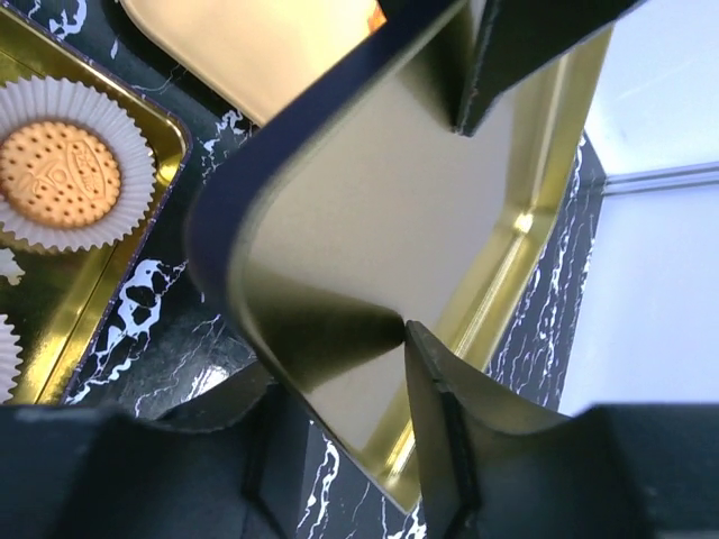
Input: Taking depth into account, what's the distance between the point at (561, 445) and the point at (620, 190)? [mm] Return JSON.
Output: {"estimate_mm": 872}
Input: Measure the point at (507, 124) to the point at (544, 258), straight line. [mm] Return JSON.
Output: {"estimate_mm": 462}
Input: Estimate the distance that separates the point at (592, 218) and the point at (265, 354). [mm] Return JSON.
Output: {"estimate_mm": 747}
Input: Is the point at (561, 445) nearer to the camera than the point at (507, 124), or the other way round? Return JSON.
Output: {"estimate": "point at (561, 445)"}
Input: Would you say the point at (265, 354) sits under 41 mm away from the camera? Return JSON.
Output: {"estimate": false}
